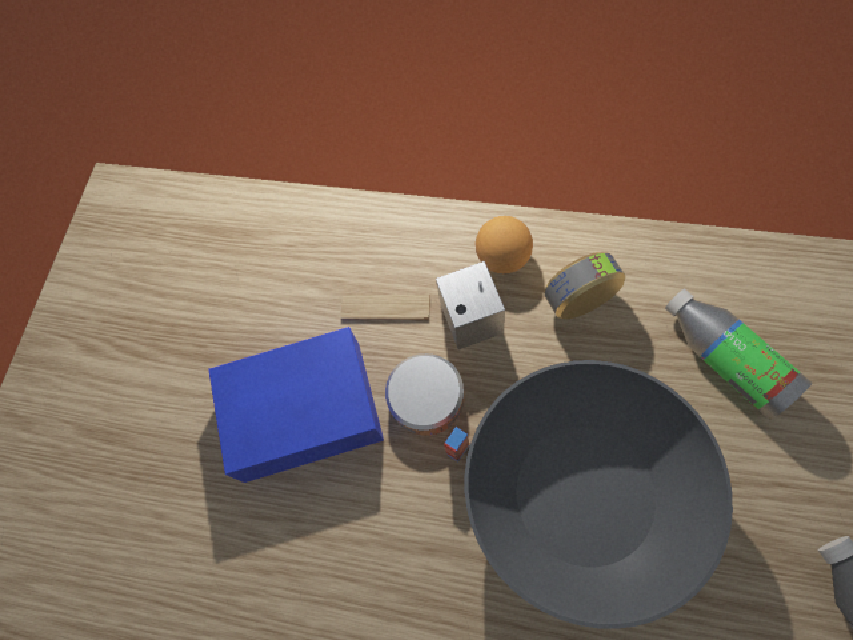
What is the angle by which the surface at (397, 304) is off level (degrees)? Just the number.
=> 0
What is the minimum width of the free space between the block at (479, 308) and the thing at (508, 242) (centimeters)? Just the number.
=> 1.2
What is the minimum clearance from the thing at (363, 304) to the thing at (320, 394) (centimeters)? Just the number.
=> 3.1
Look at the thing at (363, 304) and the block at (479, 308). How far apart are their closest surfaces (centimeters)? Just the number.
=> 1.3
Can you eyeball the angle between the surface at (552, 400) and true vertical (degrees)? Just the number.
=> 39
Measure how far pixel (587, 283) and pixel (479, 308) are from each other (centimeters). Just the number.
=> 11.4
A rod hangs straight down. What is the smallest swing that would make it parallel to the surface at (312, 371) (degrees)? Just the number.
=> 90
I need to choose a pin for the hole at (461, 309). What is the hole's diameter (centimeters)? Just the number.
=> 1.2
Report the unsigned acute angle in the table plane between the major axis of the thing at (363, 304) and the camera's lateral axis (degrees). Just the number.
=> 2
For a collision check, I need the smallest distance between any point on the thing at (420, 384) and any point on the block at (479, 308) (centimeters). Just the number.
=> 2.5
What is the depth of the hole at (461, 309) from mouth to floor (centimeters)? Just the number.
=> 1.4
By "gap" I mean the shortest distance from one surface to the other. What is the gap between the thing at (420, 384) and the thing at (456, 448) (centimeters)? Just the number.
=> 1.4
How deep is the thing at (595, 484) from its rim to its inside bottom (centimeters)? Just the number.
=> 7.2
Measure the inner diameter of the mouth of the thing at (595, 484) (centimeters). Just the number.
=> 23.5
